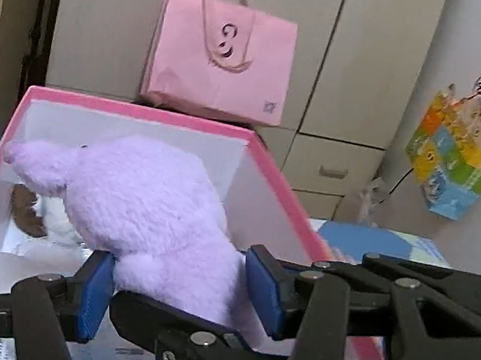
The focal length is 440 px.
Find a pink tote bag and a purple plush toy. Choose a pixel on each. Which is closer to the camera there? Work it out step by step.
Pink tote bag: at (219, 57), depth ~ 98.2 cm
Purple plush toy: at (140, 198), depth ~ 15.7 cm
Compare the depths: 15.7 < 98.2
Closer to the camera: purple plush toy
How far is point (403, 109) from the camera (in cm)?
125.7
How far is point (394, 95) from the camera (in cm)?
122.8
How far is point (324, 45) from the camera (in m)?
1.124
